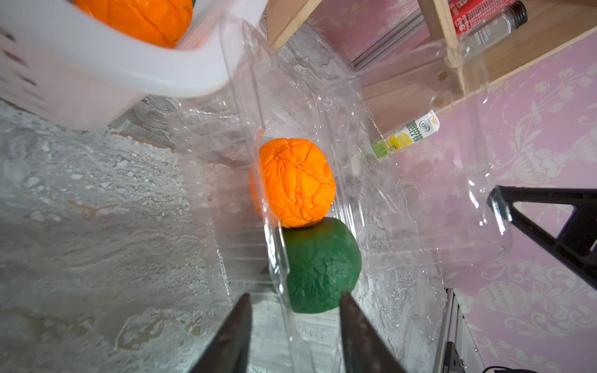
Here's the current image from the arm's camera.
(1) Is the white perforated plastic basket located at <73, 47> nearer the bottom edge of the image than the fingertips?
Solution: no
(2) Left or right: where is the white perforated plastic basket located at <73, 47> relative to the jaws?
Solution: left
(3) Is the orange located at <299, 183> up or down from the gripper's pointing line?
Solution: up
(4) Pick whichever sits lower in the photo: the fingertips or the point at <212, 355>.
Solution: the point at <212, 355>
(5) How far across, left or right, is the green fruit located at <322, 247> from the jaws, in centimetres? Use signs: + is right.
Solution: 1.7
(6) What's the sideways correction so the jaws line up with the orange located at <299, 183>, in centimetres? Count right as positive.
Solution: 0.2
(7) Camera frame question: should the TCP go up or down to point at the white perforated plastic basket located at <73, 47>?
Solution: up
